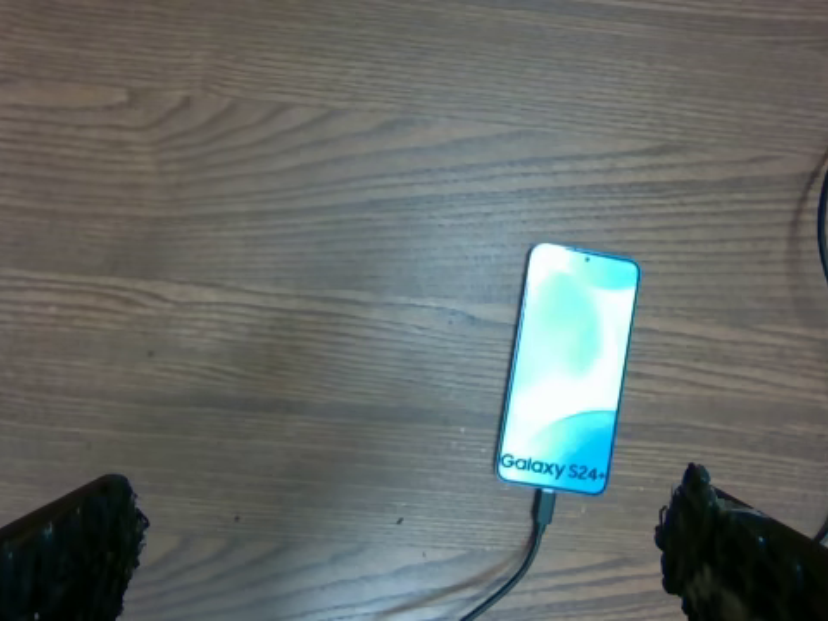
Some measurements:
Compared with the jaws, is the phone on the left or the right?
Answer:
The phone? right.
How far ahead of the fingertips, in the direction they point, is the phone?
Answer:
That'd be 238 mm.
